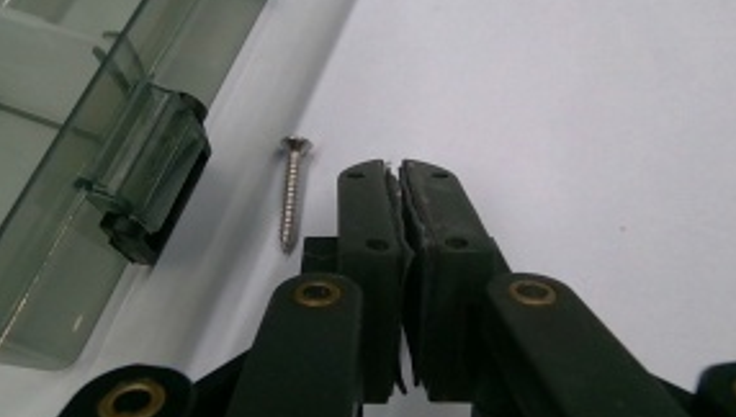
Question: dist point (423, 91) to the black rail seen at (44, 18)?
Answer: No black rail visible.

Question: depth of the small screw
Answer: About 12 cm.

